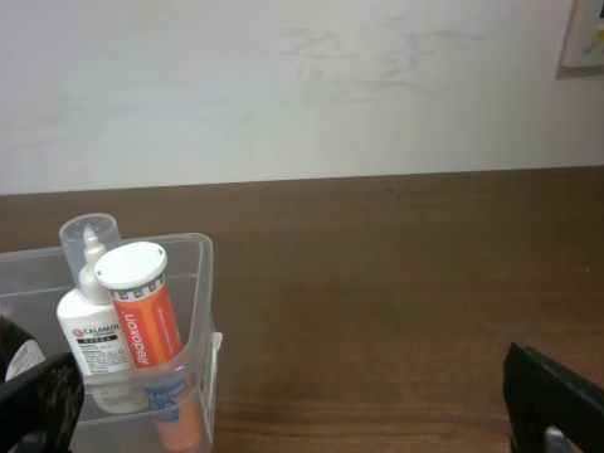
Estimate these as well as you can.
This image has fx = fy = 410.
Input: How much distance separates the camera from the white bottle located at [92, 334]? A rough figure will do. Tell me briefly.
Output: 9 inches.
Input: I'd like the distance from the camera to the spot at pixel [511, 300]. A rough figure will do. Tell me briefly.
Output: Around 15 inches.
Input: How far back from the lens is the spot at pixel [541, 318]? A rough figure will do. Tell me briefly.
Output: Maybe 14 inches.
